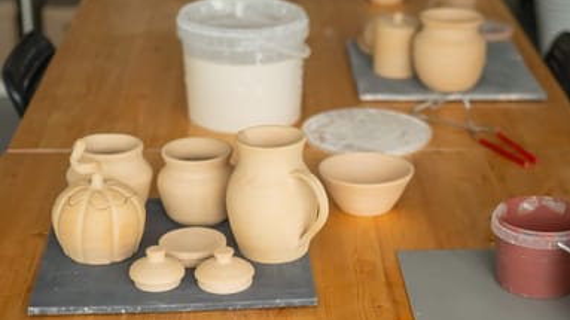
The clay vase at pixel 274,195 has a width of 0.11 metres.
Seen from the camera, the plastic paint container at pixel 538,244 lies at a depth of 1.75 metres.
